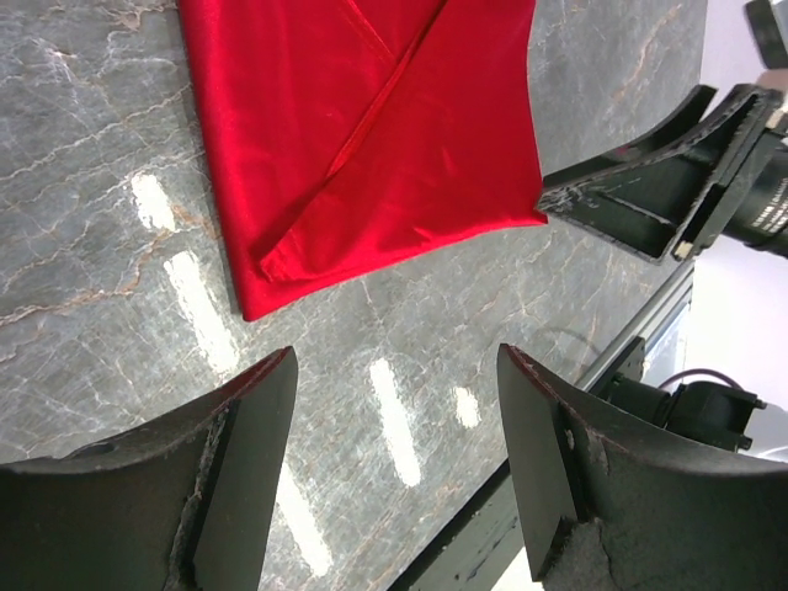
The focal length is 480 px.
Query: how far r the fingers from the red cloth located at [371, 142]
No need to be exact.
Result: Close to 6 in.
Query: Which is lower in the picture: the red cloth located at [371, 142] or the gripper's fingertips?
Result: In the picture, the gripper's fingertips appear lower than the red cloth located at [371, 142].
